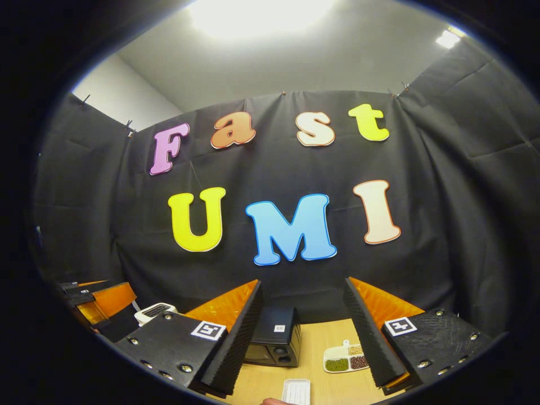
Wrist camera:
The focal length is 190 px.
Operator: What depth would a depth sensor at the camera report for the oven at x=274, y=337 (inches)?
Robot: 13.8 in
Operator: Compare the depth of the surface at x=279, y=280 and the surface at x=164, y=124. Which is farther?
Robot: the surface at x=164, y=124
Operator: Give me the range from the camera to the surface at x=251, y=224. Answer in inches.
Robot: 29.3 in
